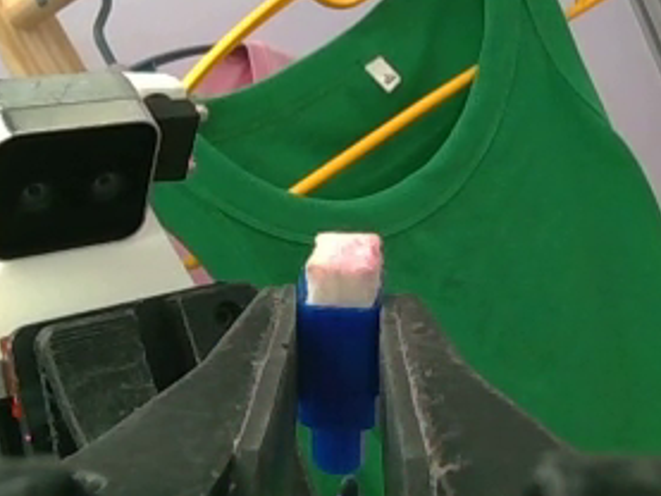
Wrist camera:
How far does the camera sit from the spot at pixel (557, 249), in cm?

about 52.7 cm

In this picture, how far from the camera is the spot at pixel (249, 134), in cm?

about 46.3 cm

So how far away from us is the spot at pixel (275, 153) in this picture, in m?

about 0.469 m

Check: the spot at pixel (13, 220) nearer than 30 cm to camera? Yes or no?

yes

